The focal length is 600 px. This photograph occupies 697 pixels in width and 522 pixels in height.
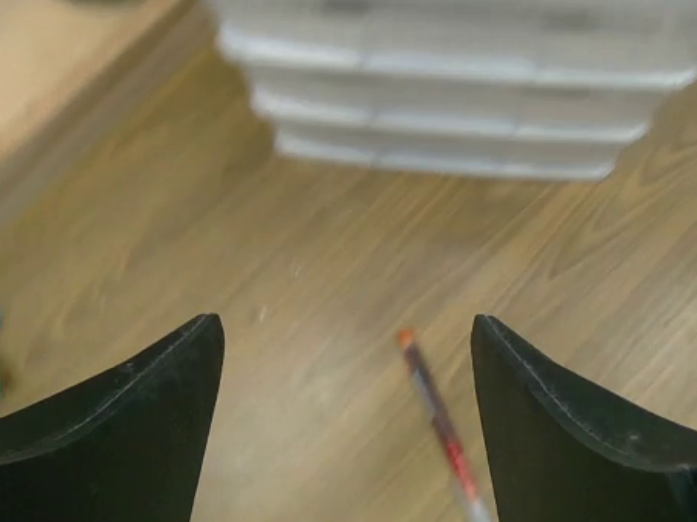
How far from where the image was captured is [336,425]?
39.5 centimetres

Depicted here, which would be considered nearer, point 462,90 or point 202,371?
point 202,371

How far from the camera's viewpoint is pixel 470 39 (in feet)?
0.872

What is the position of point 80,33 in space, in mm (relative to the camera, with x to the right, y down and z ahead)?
(-208, -177, 469)

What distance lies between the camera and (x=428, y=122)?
351 mm

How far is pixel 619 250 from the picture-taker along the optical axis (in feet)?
1.309

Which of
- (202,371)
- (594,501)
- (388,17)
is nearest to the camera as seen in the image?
(594,501)

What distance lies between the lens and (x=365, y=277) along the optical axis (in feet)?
1.354

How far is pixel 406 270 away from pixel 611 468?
0.348 m

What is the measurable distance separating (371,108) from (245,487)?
25.2cm

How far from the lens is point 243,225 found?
42.9cm

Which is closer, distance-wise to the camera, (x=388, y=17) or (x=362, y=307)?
(x=388, y=17)

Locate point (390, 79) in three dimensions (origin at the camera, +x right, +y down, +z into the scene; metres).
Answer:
(0.022, -0.095, 0.312)

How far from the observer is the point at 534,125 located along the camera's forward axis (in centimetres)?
34.2

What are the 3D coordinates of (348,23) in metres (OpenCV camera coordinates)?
(0.000, -0.107, 0.270)

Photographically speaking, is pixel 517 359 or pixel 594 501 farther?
pixel 517 359

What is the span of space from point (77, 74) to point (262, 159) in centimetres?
13.4

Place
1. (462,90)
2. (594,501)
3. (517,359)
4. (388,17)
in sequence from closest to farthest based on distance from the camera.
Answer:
(594,501)
(517,359)
(388,17)
(462,90)

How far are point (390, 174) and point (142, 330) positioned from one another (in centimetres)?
20.3

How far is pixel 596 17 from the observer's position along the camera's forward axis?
239mm

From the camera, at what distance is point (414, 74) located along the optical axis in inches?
11.59

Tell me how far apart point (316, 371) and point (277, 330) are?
0.038 meters

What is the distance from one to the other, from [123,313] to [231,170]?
125 mm
